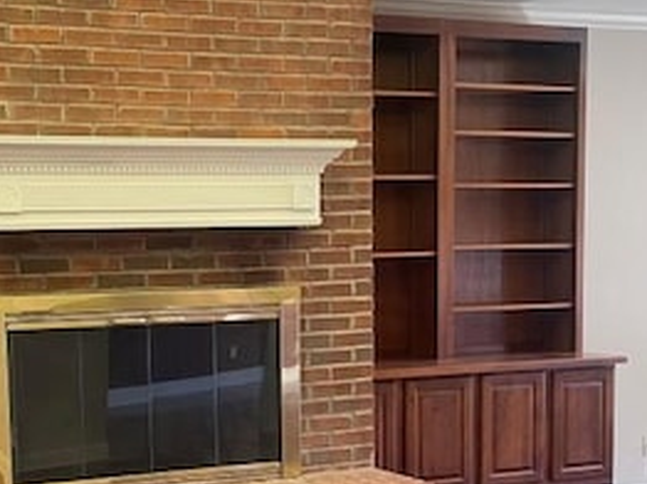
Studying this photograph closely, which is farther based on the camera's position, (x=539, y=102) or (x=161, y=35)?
(x=539, y=102)

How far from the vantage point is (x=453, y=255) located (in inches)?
221

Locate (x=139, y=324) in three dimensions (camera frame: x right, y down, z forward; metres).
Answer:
(-0.63, 0.28, 3.86)

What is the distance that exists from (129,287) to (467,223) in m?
2.41

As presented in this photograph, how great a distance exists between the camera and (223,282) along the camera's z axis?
4.03 m

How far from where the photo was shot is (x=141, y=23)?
389 centimetres

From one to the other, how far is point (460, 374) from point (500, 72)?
5.25 ft

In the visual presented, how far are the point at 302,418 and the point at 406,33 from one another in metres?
2.09

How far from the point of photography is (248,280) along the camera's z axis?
408cm

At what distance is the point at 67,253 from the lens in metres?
3.76

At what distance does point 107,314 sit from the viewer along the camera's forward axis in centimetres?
379

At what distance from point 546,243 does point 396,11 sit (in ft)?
4.58

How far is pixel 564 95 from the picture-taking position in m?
5.94

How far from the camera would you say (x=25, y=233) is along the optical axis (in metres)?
3.66

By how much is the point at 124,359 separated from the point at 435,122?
225 centimetres

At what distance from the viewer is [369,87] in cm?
433

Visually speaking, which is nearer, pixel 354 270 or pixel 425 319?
pixel 354 270

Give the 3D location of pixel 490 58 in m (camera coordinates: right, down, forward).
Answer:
(0.79, -0.88, 5.87)

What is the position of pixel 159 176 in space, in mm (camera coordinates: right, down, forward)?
(-539, -215, 3746)

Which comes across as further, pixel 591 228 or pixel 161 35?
pixel 591 228

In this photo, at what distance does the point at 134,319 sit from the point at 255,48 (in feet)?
3.45
